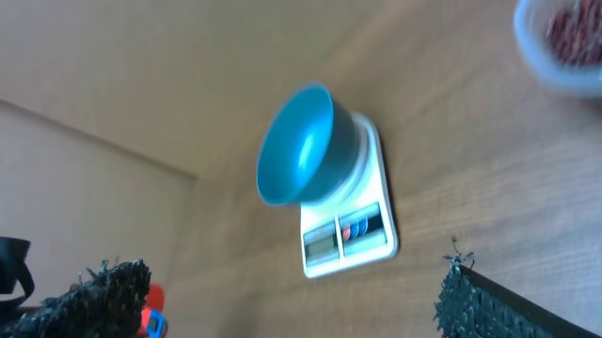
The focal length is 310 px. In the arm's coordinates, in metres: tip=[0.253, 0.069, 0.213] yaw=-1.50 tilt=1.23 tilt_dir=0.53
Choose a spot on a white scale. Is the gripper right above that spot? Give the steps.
White scale: at (348, 224)
Where the gripper would land: (549, 329)
Offset right in the image ≈ -0.164 m
Offset up in the image ≈ 0.126 m
Image right, in the arm's axes = (cos(yaw), sin(yaw)) = (cos(-1.50), sin(-1.50)) = (0.071, -0.997)
Image up, in the arm's axes = (-sin(yaw), cos(yaw)) = (0.997, 0.071)
Move = offset right × image right + offset up × image up = -0.164 × (0.071, -0.997) + 0.126 × (0.997, 0.071) = (0.114, 0.172) m
New position = tip + move = (0.253, 0.069) + (0.114, 0.172) = (0.367, 0.241) m
Distance to move = √(0.114² + 0.172²) = 0.206 m
Lined up (within 0.02 m)? 0.206 ≥ 0.02, so no
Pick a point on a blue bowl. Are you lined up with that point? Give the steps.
Blue bowl: at (308, 154)
Where the gripper would land: (549, 329)
Offset right in the image ≈ -0.217 m
Offset up in the image ≈ 0.254 m
Image right, in the arm's axes = (cos(yaw), sin(yaw)) = (cos(-1.50), sin(-1.50)) = (0.071, -0.997)
Image up, in the arm's axes = (-sin(yaw), cos(yaw)) = (0.997, 0.071)
Move = offset right × image right + offset up × image up = -0.217 × (0.071, -0.997) + 0.254 × (0.997, 0.071) = (0.238, 0.234) m
New position = tip + move = (0.253, 0.069) + (0.238, 0.234) = (0.491, 0.303) m
Distance to move = √(0.238² + 0.234²) = 0.334 m
Lined up (within 0.02 m)? 0.334 ≥ 0.02, so no
